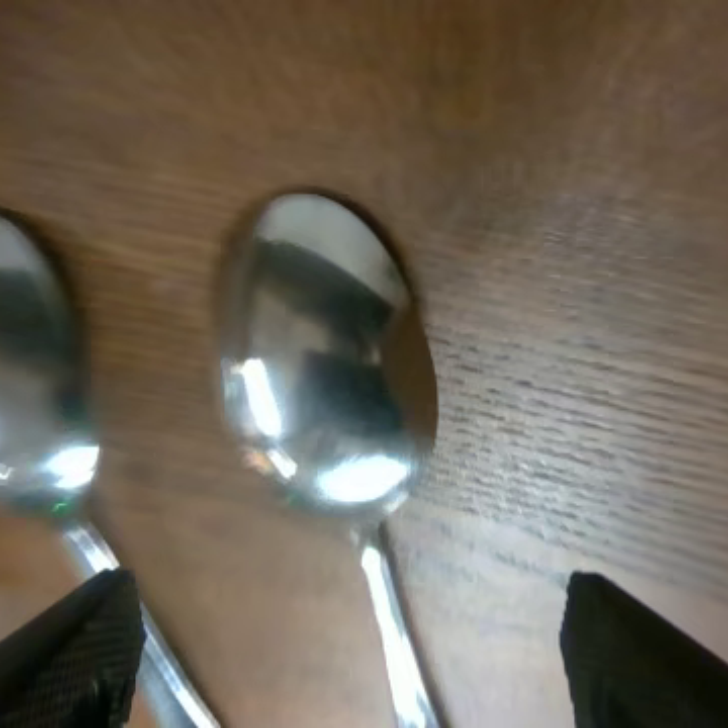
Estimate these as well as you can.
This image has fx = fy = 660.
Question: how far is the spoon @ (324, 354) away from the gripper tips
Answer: 0.051 m.

